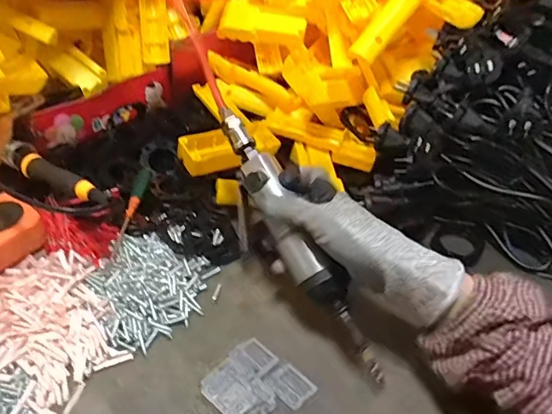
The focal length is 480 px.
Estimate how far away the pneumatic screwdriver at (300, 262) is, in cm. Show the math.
Edges: (220, 110), (383, 376)
Actual span across the view ≈ 27.2 cm
Span in pixels = √((383 − 220)² + (376 − 110)²) = 312 px
Distance = focal length × actual span ÷ span in pixels = 480 × 27.2 ÷ 312 = 41.8 cm
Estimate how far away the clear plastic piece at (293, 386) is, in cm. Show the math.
Edges: (275, 370), (306, 401)
Actual span across the view ≈ 3.6 cm
Span in pixels = √((306 − 275)² + (401 − 370)²) = 44 px
Distance = focal length × actual span ÷ span in pixels = 480 × 3.6 ÷ 44 = 39.3 cm
